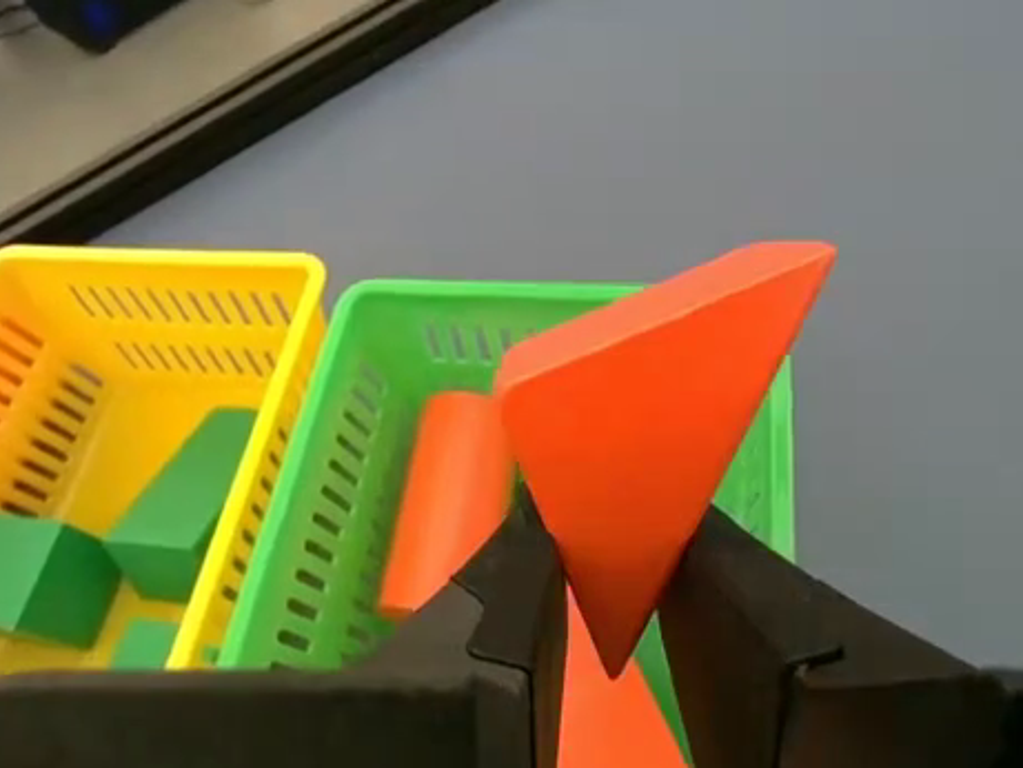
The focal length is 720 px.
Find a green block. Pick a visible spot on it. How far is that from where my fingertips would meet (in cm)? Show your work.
Where the fingertips would meet: at (609, 532), depth ~ 11.0 cm
Green block: at (27, 584), depth ~ 20.0 cm
Forward = object depth - fingertip depth = 20.0 - 11.0 = 9.0 cm
Right of the fingertips ~ -15.5 cm
Down from the fingertips ~ 3.1 cm
Straight-line distance = sqrt(forward**2 + right**2 + down**2) = sqrt(9.0**2 + (-15.5)**2 + 3.1**2) = 18.2 cm
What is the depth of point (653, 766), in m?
0.145
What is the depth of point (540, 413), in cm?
7.3
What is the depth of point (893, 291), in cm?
24.0
